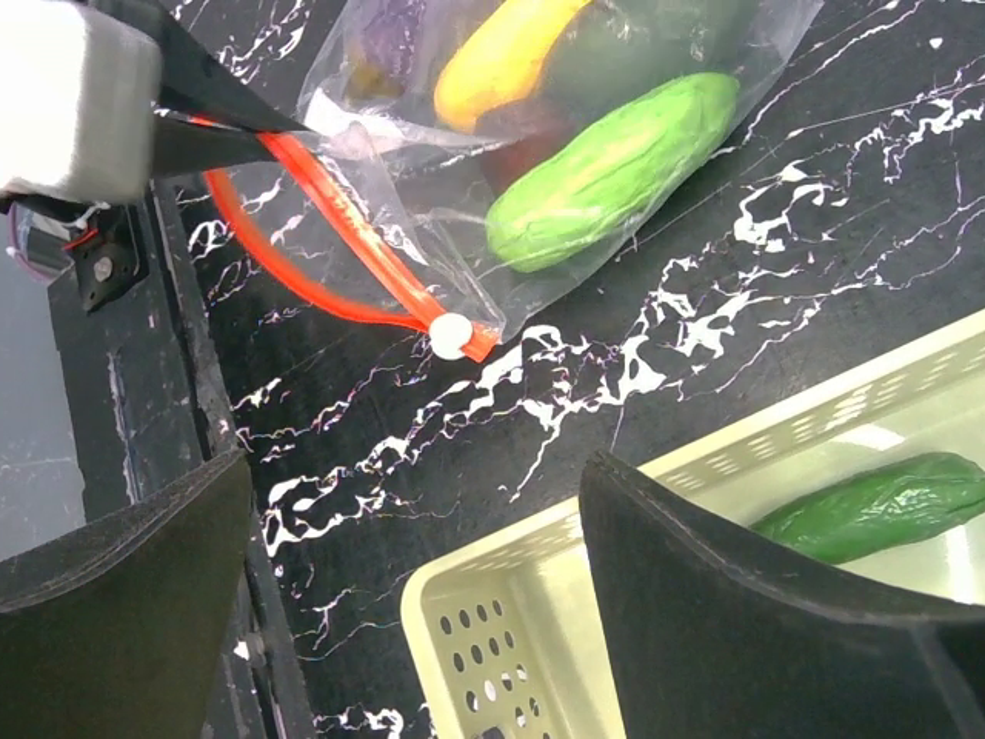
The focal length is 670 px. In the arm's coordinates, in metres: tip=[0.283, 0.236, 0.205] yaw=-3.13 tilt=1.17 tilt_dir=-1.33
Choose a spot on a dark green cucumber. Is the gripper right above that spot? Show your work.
Dark green cucumber: at (913, 499)
Spot straight below the gripper: (607, 501)
Error right in the image ≈ 0.114 m
Error up in the image ≈ -0.005 m
Image right, in the arm's axes = (cos(yaw), sin(yaw)) = (cos(-3.13), sin(-3.13)) = (-1.000, -0.012)
Image up, in the arm's axes = (-sin(yaw), cos(yaw)) = (0.012, -1.000)
Move = error right × image right + error up × image up = 0.114 × (-1.000, -0.012) + (-0.005) × (0.012, -1.000) = (-0.114, 0.004) m
Goal = tip + move = (0.283, 0.236) + (-0.114, 0.004) = (0.169, 0.240) m
Distance to move = √((-0.114)² + 0.004²) = 0.114 m
Lined up (within 0.02 m)? 0.114 ≥ 0.02, so no
